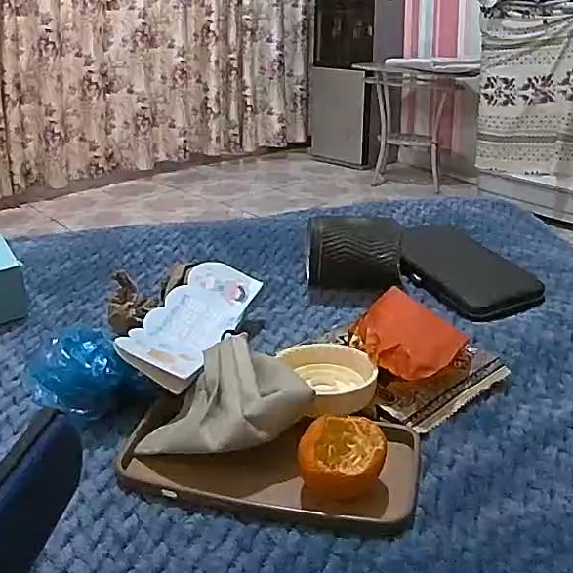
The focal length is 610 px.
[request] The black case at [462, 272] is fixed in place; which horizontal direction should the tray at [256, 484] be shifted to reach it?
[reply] right
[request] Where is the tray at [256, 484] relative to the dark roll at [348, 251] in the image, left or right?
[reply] left
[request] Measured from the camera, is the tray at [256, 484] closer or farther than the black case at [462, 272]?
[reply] closer
